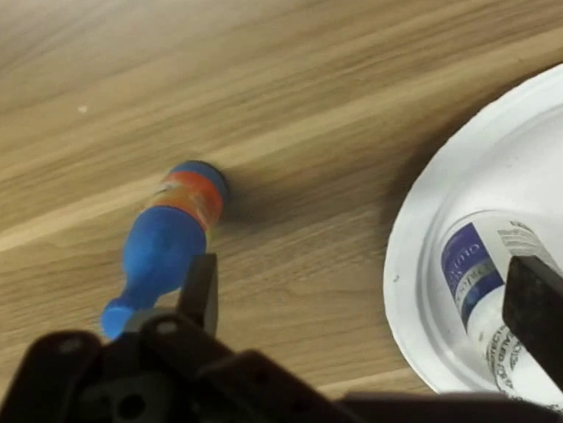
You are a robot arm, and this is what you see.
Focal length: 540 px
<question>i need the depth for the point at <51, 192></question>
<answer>291 mm</answer>
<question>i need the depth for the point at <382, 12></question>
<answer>230 mm</answer>
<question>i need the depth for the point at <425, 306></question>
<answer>280 mm</answer>
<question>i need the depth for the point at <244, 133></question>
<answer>262 mm</answer>
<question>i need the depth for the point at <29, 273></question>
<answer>319 mm</answer>
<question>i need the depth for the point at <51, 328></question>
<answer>339 mm</answer>
